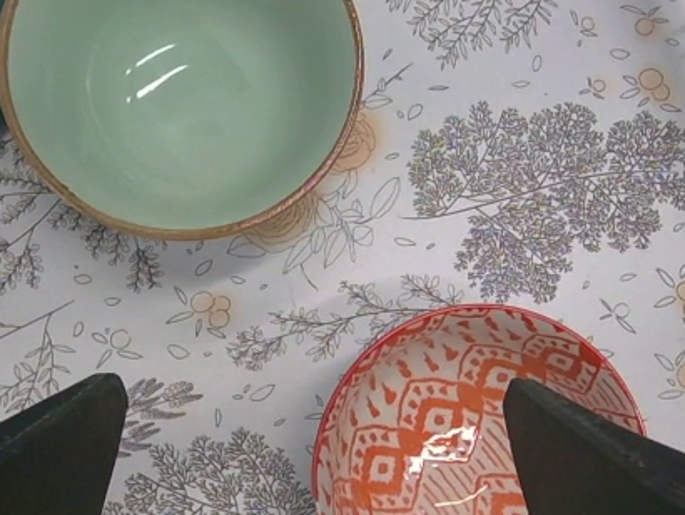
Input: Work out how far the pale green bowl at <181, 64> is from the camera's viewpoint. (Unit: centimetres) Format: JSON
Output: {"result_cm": 25.5}
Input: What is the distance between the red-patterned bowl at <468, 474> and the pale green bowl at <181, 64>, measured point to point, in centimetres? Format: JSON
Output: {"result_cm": 19.8}
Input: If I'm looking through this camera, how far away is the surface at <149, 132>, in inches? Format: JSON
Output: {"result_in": 10.0}
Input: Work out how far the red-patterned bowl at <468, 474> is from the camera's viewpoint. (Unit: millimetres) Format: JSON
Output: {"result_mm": 263}
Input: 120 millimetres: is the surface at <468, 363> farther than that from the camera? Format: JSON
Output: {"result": true}
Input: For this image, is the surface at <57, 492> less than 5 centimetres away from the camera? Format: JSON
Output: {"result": false}
